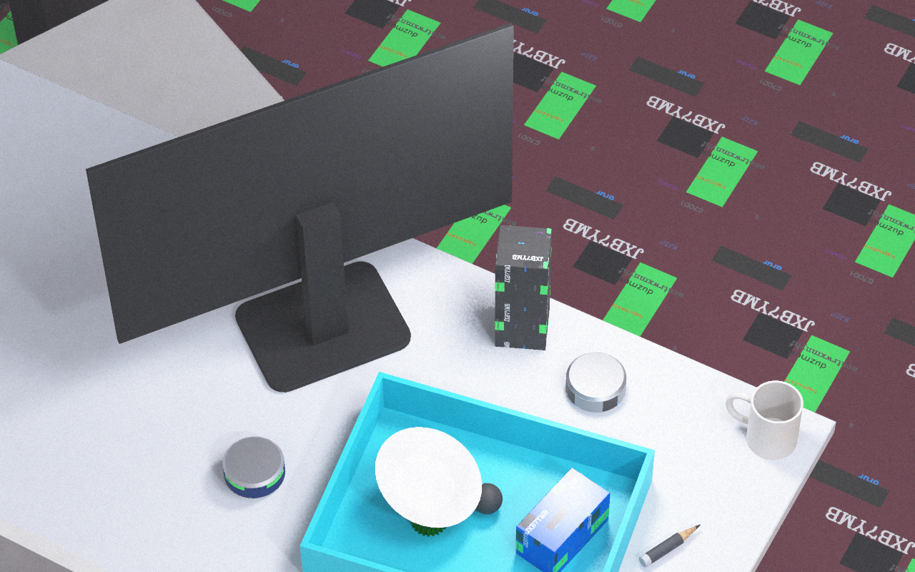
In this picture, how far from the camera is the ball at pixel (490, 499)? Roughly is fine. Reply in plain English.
Somewhere near 3.7 metres.
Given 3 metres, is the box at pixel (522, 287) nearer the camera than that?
no
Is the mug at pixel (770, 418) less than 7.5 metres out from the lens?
yes
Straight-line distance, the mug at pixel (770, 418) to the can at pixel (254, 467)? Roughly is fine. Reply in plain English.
Roughly 0.7 metres in a straight line.
